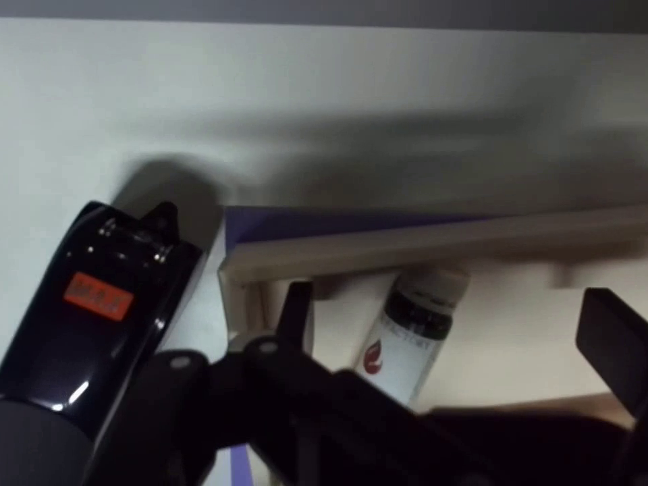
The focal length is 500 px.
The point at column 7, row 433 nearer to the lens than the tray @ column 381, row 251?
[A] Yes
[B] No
[A]
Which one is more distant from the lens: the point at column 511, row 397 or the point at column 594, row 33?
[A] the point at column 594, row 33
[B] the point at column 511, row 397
[B]
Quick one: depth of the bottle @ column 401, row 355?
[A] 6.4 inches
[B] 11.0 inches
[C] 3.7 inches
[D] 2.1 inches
[A]
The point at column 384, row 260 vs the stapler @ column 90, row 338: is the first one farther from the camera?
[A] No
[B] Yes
[B]
